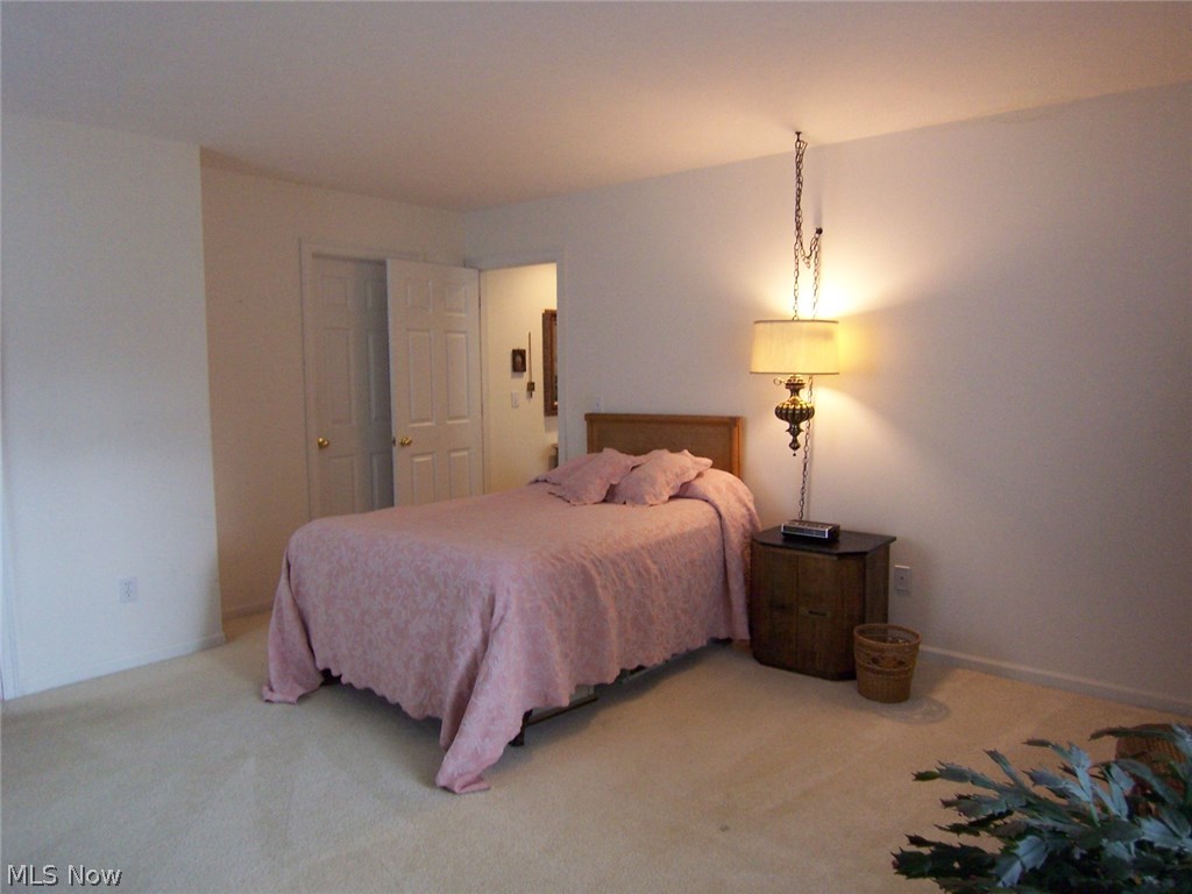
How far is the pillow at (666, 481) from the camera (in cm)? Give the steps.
Edges: (607, 500), (711, 462)
True size ≈ 58.0 cm
Size in the image = √((711 - 607)² + (500 - 462)²) = 111 px
Focal length ≈ 790 px
Depth = focal length × true size / size in the image = 790 × 58.0 / 111 = 412.8 cm
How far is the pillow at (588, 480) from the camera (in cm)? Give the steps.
Edges: (555, 495), (639, 458)
True size ≈ 50.2 cm
Size in the image = √((639 - 555)² + (495 - 458)²) = 92 px
Depth = focal length × true size / size in the image = 790 × 50.2 / 92 = 431.1 cm
